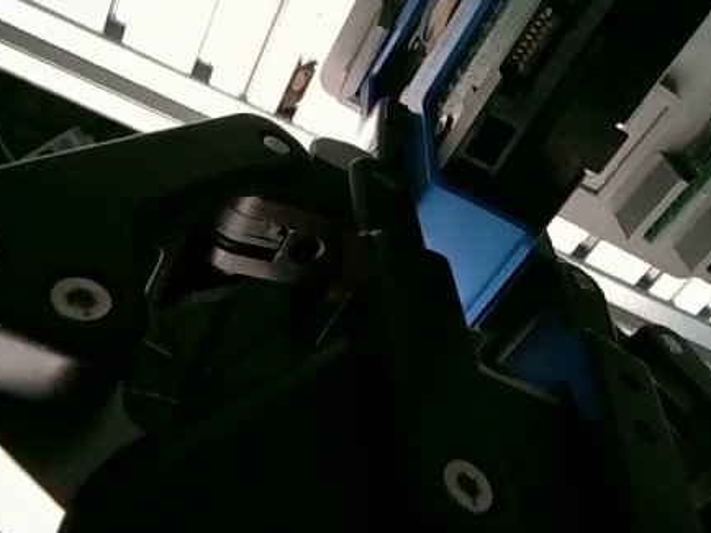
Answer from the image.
**Question:** Estimate the distance that separates pixel (28, 189) and pixel (94, 299). In millimeters, please. Tell me briefly.
**Answer:** About 19 millimeters, straight-line.

**Question:** Can you tell how far pixel (236, 287) is from the camera (millimeters)? Tell me briefly.
**Answer:** About 108 millimeters from the camera.

**Question:** How far into the scene is pixel (95, 145), counting from the camera (millimeters)? Tell me briefly.
**Answer:** Depth: 91 millimeters.

**Question:** What distance is there between pixel (593, 394) and pixel (587, 194) (millimeters)? Tell me briefly.
**Answer:** Straight line: 210 millimeters.

**Question:** Quick one: depth of pixel (28, 189) (millimeters)? Tell me briefly.
**Answer:** Looks like 79 millimeters.

